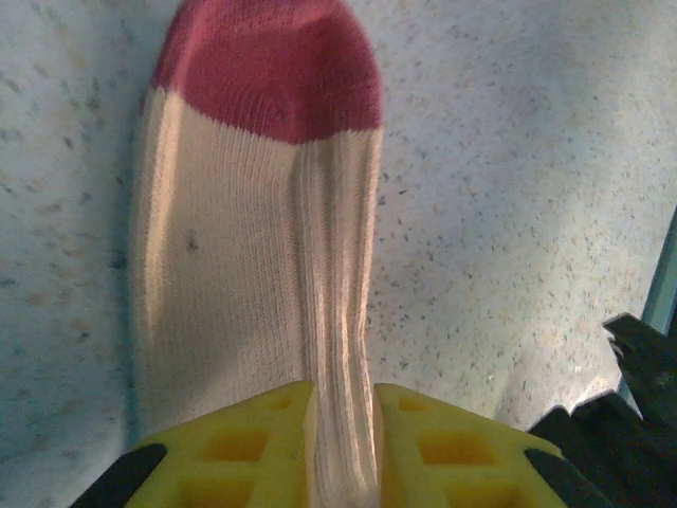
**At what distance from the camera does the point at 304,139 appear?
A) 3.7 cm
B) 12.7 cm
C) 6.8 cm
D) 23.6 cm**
B) 12.7 cm

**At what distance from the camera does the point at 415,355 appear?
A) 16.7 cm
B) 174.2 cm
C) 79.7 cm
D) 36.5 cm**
A) 16.7 cm

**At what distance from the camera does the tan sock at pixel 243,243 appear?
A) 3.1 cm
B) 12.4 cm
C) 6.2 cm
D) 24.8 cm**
B) 12.4 cm

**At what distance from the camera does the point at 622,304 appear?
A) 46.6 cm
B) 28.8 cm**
B) 28.8 cm

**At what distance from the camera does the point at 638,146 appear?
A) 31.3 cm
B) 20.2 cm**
A) 31.3 cm

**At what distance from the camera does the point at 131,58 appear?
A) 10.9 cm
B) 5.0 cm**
A) 10.9 cm

